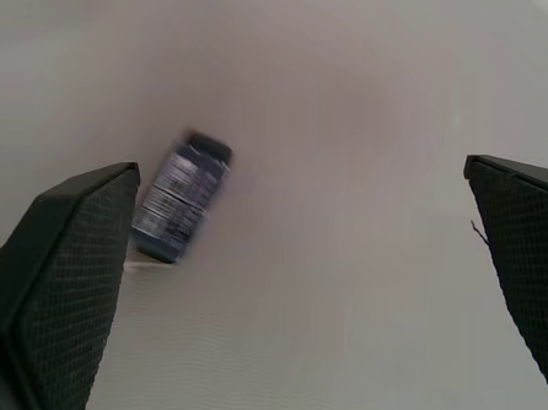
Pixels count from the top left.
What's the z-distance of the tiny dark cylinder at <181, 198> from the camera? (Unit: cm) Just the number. 11.4
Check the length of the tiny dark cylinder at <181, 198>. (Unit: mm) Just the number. 32
